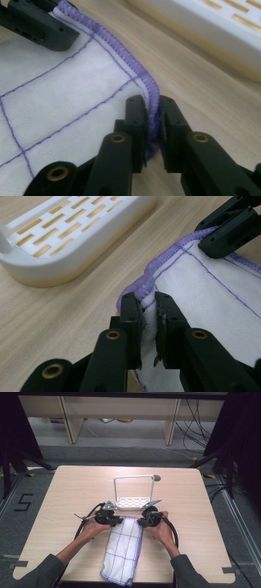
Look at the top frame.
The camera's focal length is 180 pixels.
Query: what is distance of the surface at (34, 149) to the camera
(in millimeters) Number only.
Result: 106
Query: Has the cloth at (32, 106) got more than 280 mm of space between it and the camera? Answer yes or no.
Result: no
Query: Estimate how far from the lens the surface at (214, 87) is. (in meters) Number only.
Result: 0.121
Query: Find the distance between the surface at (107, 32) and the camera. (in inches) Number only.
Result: 4.5
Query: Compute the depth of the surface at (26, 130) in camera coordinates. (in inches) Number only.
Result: 4.8
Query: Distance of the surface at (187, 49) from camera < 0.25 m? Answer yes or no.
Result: yes
